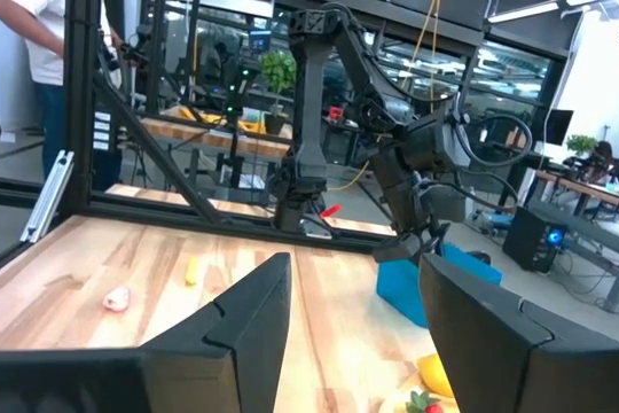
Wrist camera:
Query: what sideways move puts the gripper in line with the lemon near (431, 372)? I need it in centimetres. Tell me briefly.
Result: Around 10.1cm right.
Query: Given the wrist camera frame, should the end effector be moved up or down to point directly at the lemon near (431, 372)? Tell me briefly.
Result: That's a move down.
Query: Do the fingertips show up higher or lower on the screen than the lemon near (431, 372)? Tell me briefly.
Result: In the photo, the fingertips appear higher than the lemon near (431, 372).
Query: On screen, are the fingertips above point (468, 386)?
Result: Yes.
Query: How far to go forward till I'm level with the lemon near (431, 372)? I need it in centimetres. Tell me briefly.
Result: About 21.8cm along the axis.
